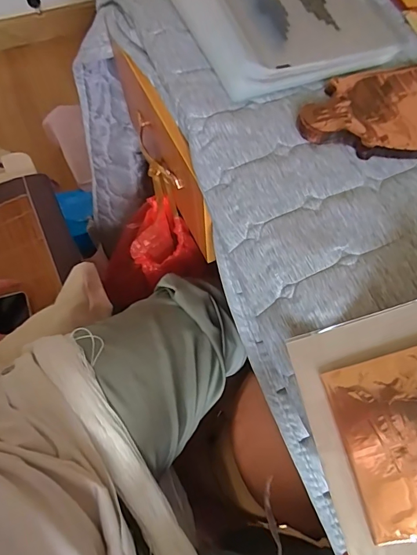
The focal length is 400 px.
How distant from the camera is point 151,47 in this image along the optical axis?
18.60 inches

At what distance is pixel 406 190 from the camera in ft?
1.225

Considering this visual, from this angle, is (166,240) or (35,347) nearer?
(35,347)

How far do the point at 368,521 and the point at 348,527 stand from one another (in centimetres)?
1.8

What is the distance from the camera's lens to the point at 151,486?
468 millimetres

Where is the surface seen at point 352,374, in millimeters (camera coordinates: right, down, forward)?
(113, 76, 292)

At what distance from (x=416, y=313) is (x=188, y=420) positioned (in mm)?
361

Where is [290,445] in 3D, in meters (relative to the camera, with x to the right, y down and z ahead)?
(0.098, 0.200, 0.446)

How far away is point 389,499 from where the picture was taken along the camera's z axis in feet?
0.854

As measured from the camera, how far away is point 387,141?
394 mm

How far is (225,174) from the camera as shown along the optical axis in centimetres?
39.9

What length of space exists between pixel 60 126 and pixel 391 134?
1024 mm

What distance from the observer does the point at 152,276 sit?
63.8 cm

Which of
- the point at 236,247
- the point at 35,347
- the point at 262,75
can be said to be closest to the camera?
the point at 236,247

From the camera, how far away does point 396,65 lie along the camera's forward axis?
0.445m

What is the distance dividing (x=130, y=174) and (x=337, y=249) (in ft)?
1.528

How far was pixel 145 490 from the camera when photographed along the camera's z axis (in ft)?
1.525

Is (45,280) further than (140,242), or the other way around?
(45,280)

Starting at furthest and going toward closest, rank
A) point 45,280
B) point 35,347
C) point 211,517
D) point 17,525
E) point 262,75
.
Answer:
point 211,517 > point 45,280 > point 35,347 > point 262,75 > point 17,525

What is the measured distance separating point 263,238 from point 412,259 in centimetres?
13.5

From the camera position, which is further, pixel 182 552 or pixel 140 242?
pixel 140 242

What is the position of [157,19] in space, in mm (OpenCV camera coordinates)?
(-52, -280, 469)

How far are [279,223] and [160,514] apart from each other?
36.4cm
